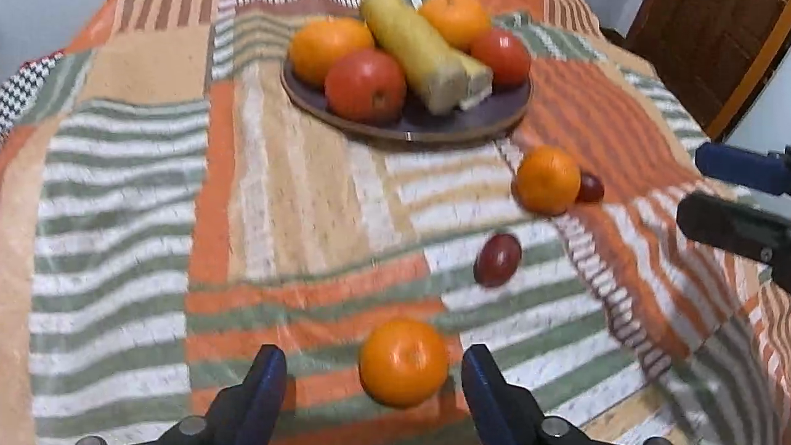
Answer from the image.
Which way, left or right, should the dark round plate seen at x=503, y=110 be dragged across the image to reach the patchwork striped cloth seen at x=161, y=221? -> left
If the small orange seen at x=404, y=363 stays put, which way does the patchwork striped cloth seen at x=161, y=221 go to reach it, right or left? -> right
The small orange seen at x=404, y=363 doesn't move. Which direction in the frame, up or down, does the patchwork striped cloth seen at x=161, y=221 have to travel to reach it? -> down
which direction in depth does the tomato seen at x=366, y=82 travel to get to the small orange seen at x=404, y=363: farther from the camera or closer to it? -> closer
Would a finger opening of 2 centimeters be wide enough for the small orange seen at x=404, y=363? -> no
